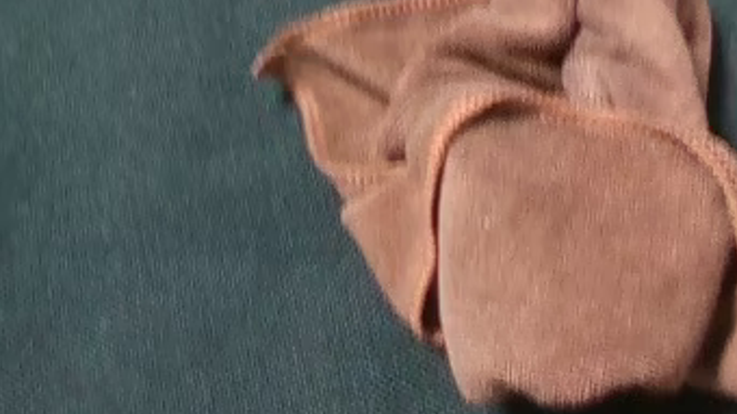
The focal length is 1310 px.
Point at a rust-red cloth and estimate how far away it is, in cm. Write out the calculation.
Location: (584, 180)
Opposite edges: (411, 328), (707, 95)
Size in pixels = √((707 − 411)² + (328 − 95)²) = 377 px
Real size ≈ 10.2 cm
Depth = focal length × real size / size in pixels = 1310 × 10.2 / 377 = 35.4 cm
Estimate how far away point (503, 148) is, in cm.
34.4
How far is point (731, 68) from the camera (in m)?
0.402
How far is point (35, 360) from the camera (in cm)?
39.1
